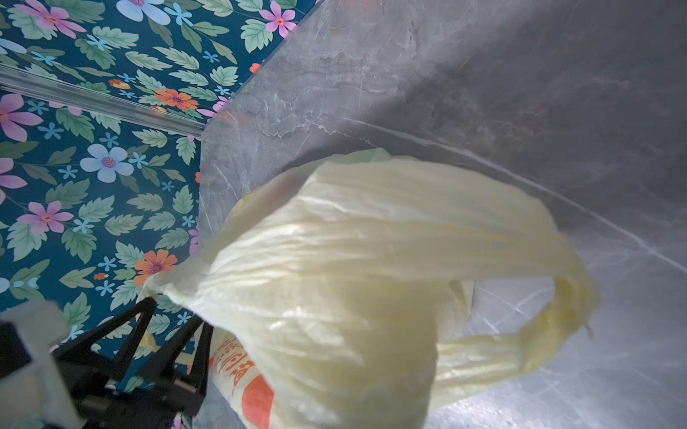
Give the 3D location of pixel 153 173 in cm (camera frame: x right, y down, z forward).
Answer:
(-55.8, -8.5, 65.1)

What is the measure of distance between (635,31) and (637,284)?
136 mm

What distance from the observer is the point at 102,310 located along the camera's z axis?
556mm

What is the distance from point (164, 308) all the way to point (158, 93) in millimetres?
513

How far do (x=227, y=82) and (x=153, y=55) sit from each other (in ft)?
0.42

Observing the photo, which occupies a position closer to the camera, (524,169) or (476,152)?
(524,169)

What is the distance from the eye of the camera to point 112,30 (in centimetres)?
41.2

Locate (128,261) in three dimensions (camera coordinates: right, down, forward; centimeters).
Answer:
(-57.3, 12.6, 59.6)

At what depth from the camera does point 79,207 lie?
0.55 metres

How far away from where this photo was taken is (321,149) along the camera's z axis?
0.32 meters

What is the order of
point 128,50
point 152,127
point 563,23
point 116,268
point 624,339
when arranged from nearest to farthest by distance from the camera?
point 624,339 → point 563,23 → point 128,50 → point 116,268 → point 152,127

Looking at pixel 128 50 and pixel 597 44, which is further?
pixel 128 50

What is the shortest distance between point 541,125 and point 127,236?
83.7 centimetres

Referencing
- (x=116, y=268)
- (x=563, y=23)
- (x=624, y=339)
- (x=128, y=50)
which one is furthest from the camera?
(x=116, y=268)

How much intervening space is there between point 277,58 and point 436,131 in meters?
0.34

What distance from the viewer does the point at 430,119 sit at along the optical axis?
21.8 cm

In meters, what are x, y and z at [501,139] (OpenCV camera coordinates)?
(0.107, -0.047, 0.180)

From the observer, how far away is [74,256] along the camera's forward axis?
53.3cm

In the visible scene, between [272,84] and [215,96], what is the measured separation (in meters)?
0.27

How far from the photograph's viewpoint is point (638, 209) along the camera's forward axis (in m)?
0.13

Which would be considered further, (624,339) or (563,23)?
(563,23)

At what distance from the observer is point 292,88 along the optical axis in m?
0.38

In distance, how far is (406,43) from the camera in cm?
24.2
